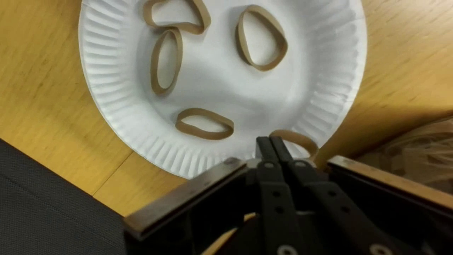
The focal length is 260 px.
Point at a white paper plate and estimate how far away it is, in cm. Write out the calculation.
Location: (106, 56)
Edges: (89, 89), (358, 89)
Apparent size = 358 − 89 = 269 px
Real size ≈ 22.2 cm
Distance = focal length × real size / apparent size = 260 × 22.2 / 269 = 21.5 cm
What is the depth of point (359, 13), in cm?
17.5
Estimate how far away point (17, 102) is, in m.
0.27
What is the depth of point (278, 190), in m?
0.10
